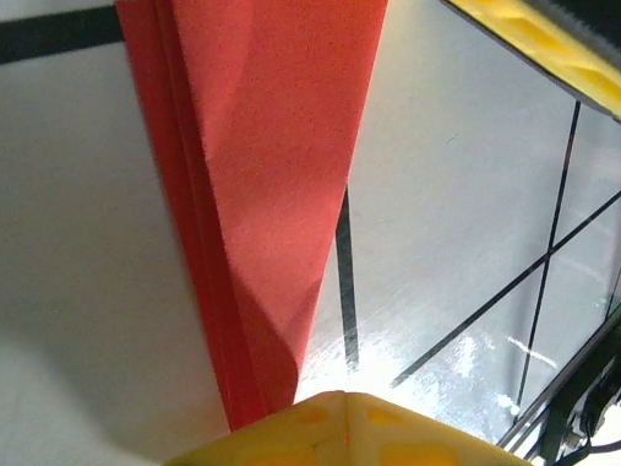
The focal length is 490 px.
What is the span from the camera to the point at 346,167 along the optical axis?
0.288 ft

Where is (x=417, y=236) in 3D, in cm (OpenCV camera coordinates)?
(2.5, 0.1, 11.4)

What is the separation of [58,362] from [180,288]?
0.063 ft

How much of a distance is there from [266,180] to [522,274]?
122mm

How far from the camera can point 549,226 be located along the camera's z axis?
167mm

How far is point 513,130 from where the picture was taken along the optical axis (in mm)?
127

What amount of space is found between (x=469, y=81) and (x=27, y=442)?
0.105m

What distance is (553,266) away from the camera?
185 mm

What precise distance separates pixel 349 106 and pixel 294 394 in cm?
6.0

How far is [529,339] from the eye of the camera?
197mm

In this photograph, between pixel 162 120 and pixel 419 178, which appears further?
pixel 419 178

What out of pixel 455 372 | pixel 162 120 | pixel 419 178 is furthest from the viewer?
pixel 455 372

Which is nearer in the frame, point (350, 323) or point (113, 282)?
point (113, 282)

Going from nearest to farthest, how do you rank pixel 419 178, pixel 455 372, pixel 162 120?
1. pixel 162 120
2. pixel 419 178
3. pixel 455 372

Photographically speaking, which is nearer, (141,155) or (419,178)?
(141,155)

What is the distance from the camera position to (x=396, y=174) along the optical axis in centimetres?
10.1

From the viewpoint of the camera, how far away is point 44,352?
0.066 metres

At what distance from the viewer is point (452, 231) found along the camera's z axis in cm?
12.4

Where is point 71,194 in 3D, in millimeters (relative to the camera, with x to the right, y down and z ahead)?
(-29, -5, 61)

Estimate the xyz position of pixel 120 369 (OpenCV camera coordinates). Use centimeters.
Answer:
(-2.9, 2.1, 7.5)

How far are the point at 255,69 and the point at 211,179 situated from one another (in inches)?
0.67

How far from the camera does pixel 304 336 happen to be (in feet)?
0.319

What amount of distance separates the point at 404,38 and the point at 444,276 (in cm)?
6.6
